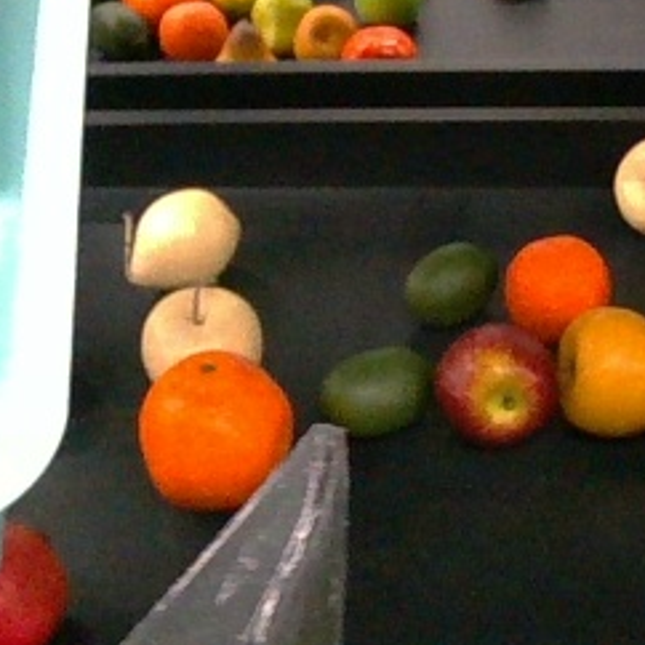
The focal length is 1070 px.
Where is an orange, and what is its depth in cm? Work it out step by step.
Position in the image: (217, 422)
Edge pixels: (155, 485), (266, 374)
Span in pixels = √((266 − 155)² + (485 − 374)²) = 157 px
True span ≈ 9.5 cm
Distance = focal length × true span / span in pixels = 1070 × 9.5 / 157 = 64.7 cm
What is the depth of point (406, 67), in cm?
116.3
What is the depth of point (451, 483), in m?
0.69
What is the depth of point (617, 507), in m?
0.67
